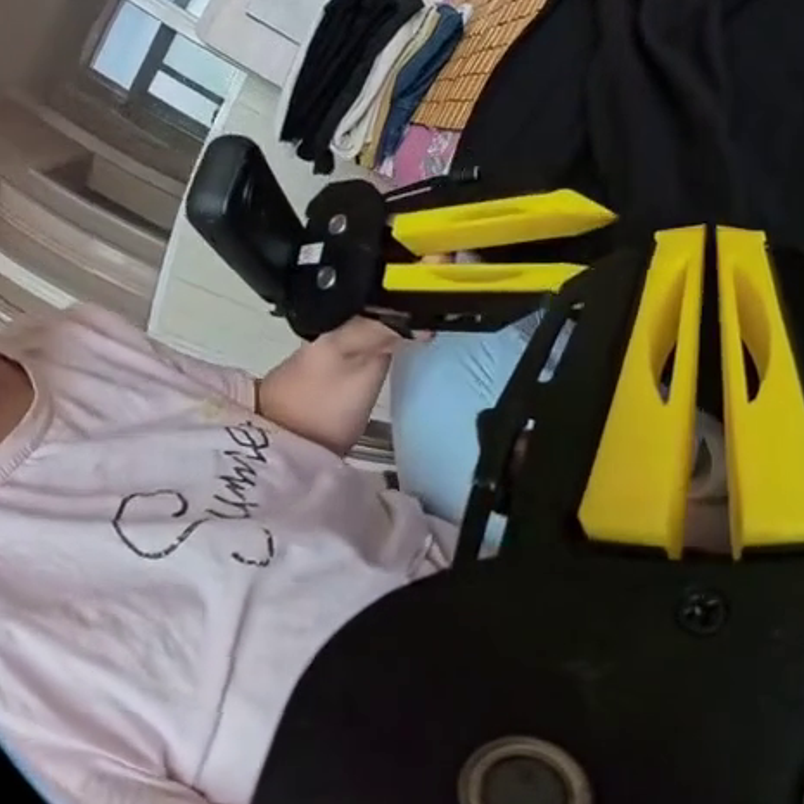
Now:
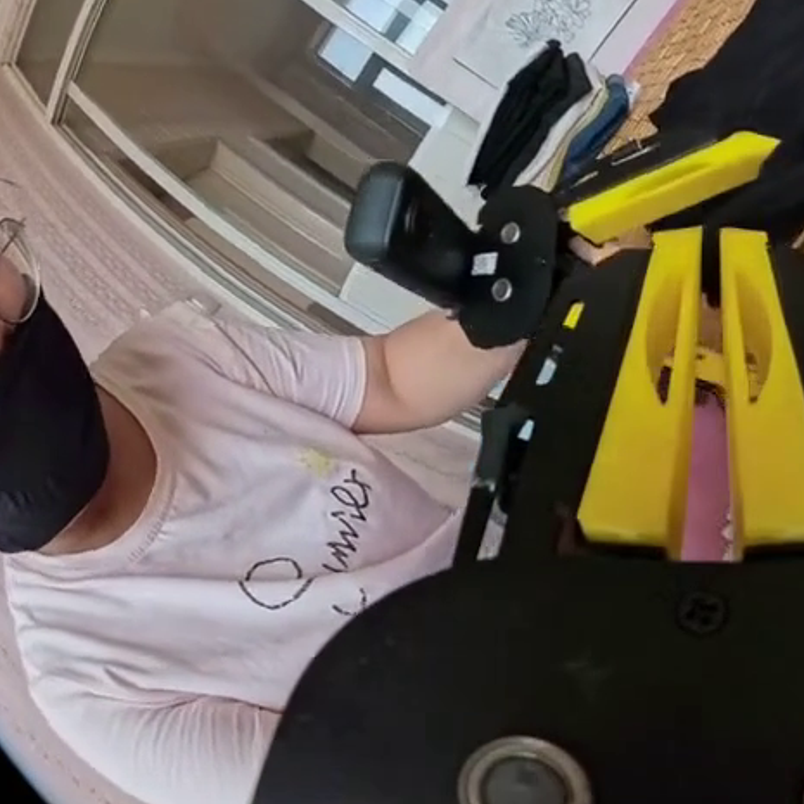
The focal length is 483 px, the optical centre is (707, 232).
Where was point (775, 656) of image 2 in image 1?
on the gripper
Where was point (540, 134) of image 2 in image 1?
[363, 66]
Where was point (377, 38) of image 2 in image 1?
[164, 5]
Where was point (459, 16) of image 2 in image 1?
out of view
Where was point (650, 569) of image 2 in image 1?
on the gripper
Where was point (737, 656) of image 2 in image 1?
on the gripper
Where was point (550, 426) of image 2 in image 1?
on the gripper
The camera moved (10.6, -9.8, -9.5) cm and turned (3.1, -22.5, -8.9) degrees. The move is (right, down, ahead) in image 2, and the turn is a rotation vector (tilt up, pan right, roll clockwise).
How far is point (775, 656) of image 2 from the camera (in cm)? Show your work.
Match in image 1: it moves with the camera, so can't triangulate
Depth by eye ≈ 3.9 cm
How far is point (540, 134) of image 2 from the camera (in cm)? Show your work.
Match in image 1: (363, 66)
Lens distortion: too large to triangulate
Depth by eye ≈ 91.3 cm
